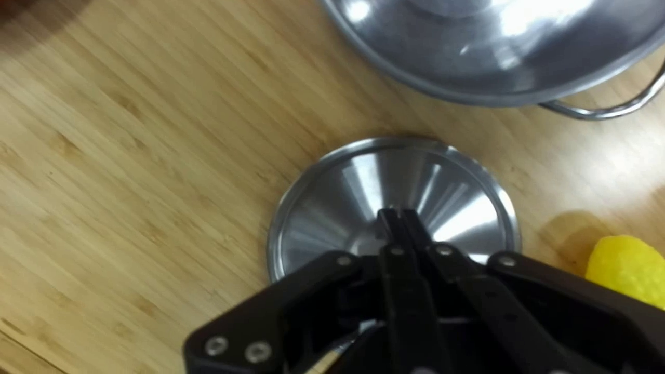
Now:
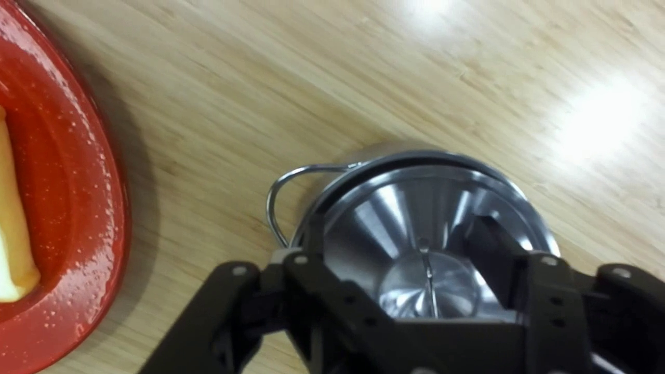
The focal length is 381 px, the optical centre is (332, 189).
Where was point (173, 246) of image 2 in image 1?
out of view
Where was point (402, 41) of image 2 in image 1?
out of view
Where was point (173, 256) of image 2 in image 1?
out of view
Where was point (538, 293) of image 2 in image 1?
on the gripper
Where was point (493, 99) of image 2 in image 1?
out of view
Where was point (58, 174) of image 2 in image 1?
out of view
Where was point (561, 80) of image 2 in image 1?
out of view
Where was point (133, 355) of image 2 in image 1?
[81, 78]
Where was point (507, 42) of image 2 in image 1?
out of view
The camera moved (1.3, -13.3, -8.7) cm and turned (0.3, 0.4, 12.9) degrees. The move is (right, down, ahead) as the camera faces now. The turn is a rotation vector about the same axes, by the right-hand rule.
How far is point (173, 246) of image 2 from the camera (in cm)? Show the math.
Match in image 1: out of view, so can't triangulate
Depth by eye ≈ 22.9 cm
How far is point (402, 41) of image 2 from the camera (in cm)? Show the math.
Match in image 1: out of view, so can't triangulate
Depth by eye ≈ 19.2 cm
